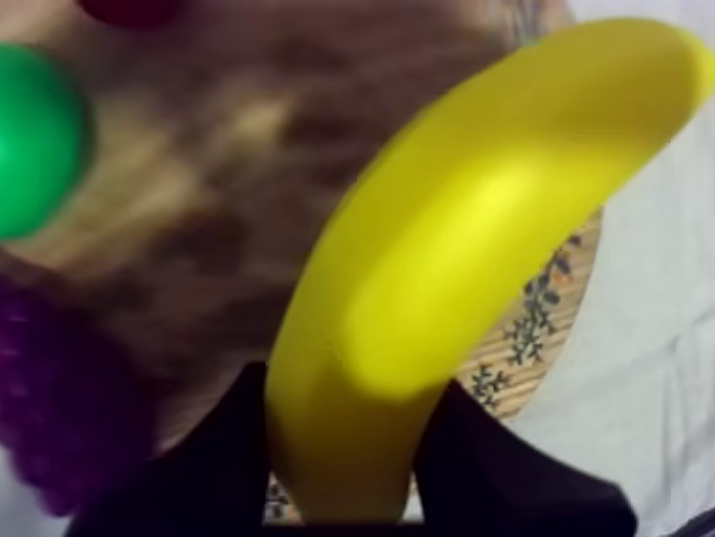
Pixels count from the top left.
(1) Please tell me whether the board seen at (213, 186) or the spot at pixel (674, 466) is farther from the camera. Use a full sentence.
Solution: Seen from the camera, of the board seen at (213, 186) and the spot at pixel (674, 466) the further one is the spot at pixel (674, 466).
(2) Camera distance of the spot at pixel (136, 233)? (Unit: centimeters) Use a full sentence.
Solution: The camera sees the spot at pixel (136, 233) at a depth of 20.9 cm.
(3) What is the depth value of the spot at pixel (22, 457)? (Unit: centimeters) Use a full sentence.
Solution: The spot at pixel (22, 457) lies at roughly 18.0 cm from the camera.
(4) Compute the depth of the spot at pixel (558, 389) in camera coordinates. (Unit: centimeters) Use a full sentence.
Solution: The spot at pixel (558, 389) lies at roughly 25.4 cm from the camera.
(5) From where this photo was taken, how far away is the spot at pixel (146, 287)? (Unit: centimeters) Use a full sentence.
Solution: Looking through the camera, the spot at pixel (146, 287) is about 21.6 cm away.
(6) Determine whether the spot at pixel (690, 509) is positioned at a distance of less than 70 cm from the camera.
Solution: Yep.
